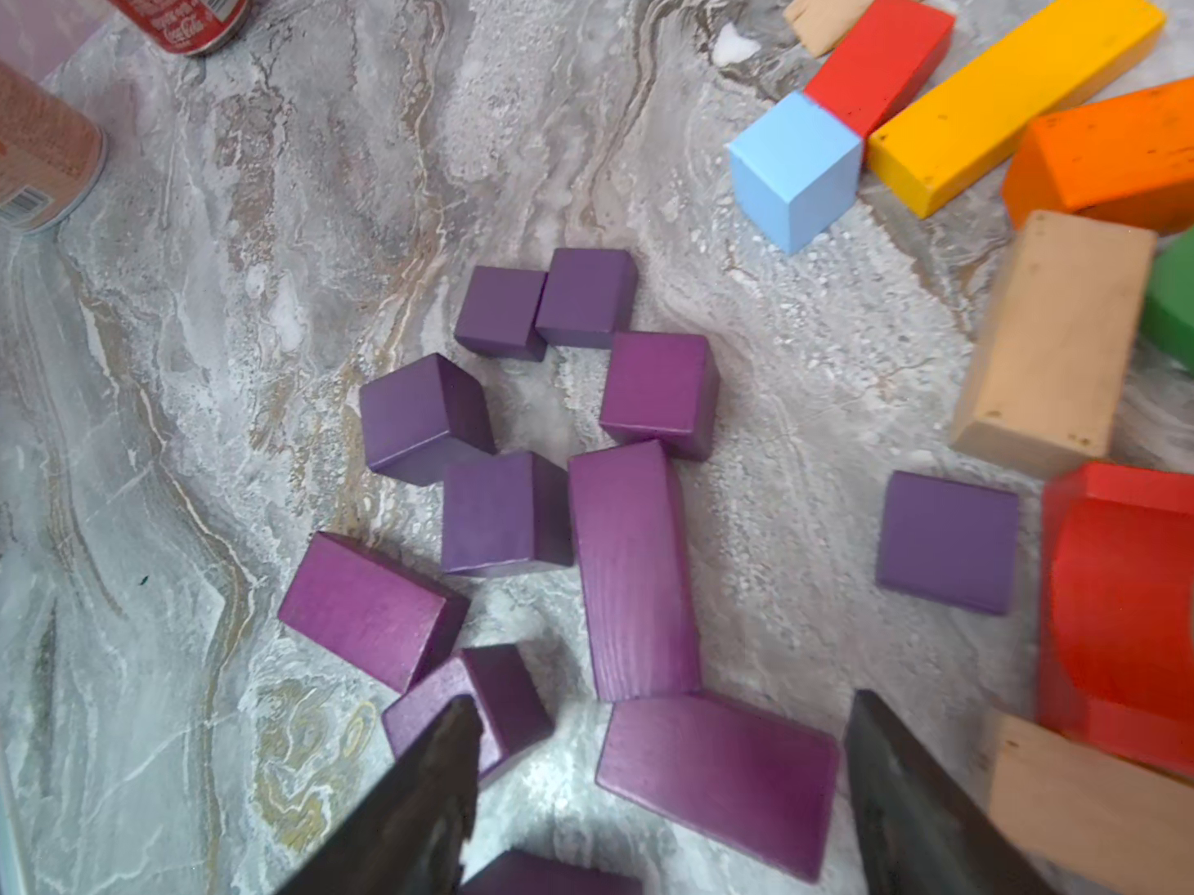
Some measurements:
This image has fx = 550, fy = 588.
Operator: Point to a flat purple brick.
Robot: 716,778
